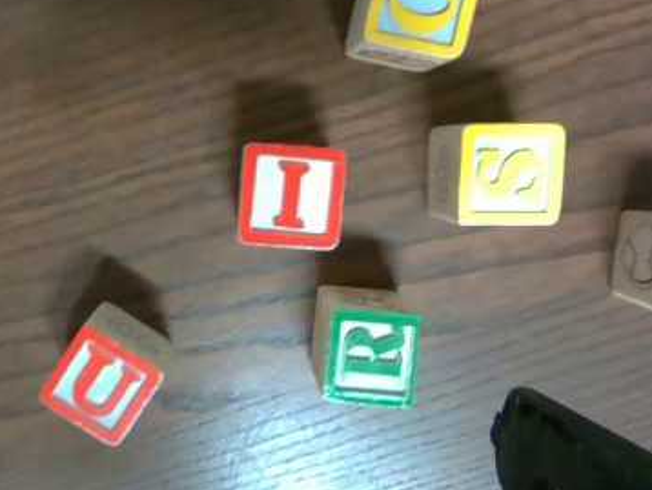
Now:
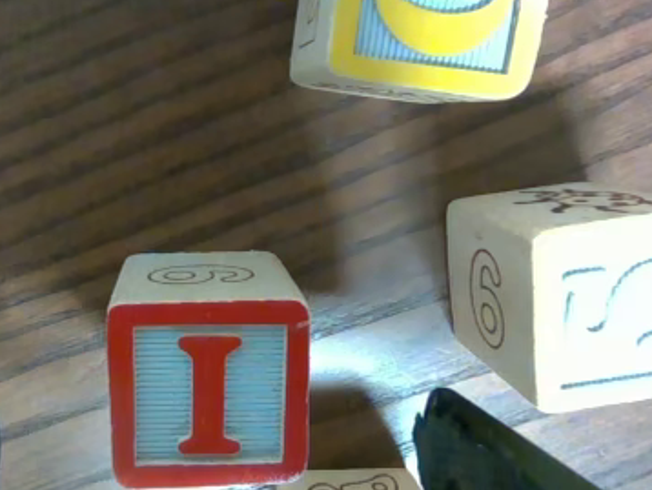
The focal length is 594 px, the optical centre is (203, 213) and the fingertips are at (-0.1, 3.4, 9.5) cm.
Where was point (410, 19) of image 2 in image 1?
[406, 16]
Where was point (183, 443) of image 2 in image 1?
[275, 219]
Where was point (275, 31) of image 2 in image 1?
[339, 27]
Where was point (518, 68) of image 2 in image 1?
[458, 43]
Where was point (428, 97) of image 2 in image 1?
[416, 60]
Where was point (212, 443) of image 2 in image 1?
[290, 220]
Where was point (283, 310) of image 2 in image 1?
[332, 153]
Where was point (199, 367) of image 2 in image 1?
[288, 179]
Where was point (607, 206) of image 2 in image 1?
[506, 122]
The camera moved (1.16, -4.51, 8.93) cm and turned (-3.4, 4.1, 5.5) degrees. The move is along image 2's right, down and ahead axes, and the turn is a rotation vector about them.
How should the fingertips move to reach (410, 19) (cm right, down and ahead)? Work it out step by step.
Same point in image 1: (406, 16)
Lens distortion: small
Corrected for the turn = (406, 16) rotated by (3.4, -4.1, -5.5) degrees = (342, -36)
Parallax in x = 342 - 410 = -68 px
Pixels from centre = 342 - 203 = 139 px
Depth = (focal length · move right - pixels from centre · move ahead) / parallax = (594 · 1.16 - 139 · 8.93) / (-68) = (689.04 - 1241.27) / (-68) = -552.23 / (-68) = 8.1 cm
Right of the camera = (x - centre x) · depth / focal length = (410 - 203) · 8.1 / 594 = 2.8 cm
Down from the camera = (y - centre y) · depth / focal length = (19 - 213) · 8.1 / 594 = -2.6 cm
Offset = (right, down, depth) - fingertips = (2.8, -2.6, 8.1) - (-0.1, 3.4, 9.5) = (2.9, -6.0, -1.4) cm
Would closing now pinch that exact spot? no
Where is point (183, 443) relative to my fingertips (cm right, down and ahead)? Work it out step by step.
Same point in image 1: (275, 219)
Lens distortion: small
Corrected for the turn = (275, 219) rotated by (3.4, -4.1, -5.5) degrees = (231, 179)
Parallax in y = 179 - 443 = -264 px
Pixels from centre = 179 - 213 = -34 px
Depth = (focal length · move down - pixels from centre · move ahead) / parallax = (594 · (-4.51) - (-34) · 8.93) / (-264) = (-2678.94 - (-303.62)) / (-264) = -2375.32 / (-264) = 9.0 cm
Right of the camera = (x - centre x) · depth / focal length = (183 - 203) · 9.0 / 594 = -0.3 cm
Down from the camera = (y - centre y) · depth / focal length = (443 - 213) · 9.0 / 594 = 3.5 cm
Offset = (right, down, depth) - fingertips = (-0.3, 3.5, 9.0) - (-0.1, 3.4, 9.5) = (-0.2, 0.1, -0.5) cm
Would closing now pinch that exact spot? yes
